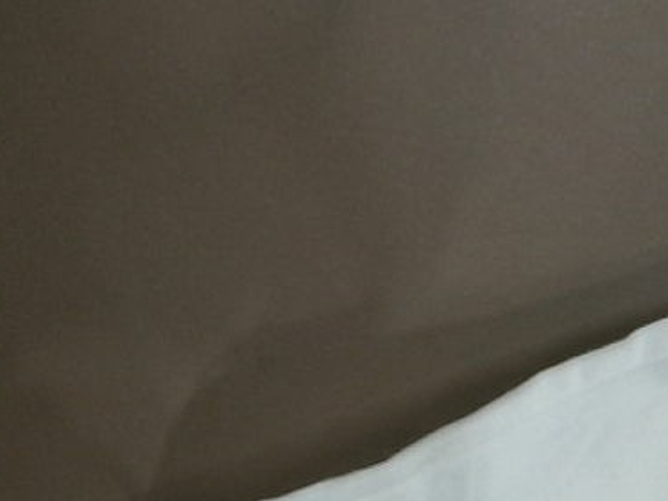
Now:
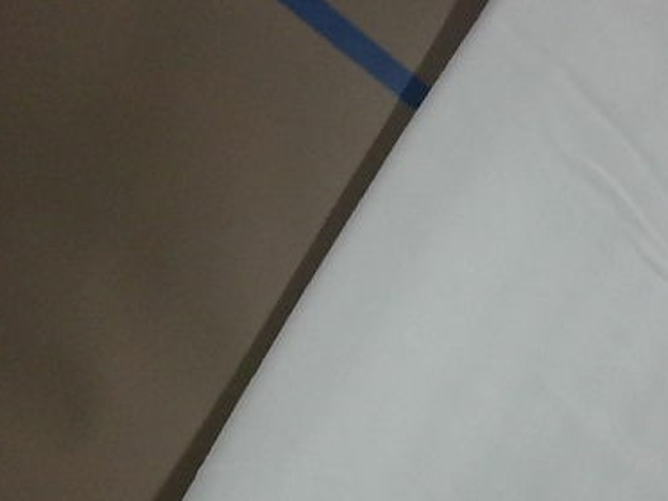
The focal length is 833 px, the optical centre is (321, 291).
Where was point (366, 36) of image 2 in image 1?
out of view
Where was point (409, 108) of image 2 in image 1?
out of view
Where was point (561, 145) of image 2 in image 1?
out of view
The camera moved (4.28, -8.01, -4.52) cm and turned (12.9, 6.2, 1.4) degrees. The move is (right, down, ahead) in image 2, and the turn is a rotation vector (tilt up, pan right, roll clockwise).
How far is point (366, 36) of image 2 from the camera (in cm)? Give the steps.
Same point in image 1: out of view, so can't triangulate
Depth: about 25.9 cm
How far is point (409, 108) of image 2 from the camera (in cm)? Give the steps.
Same point in image 1: out of view, so can't triangulate
Depth: about 26.4 cm
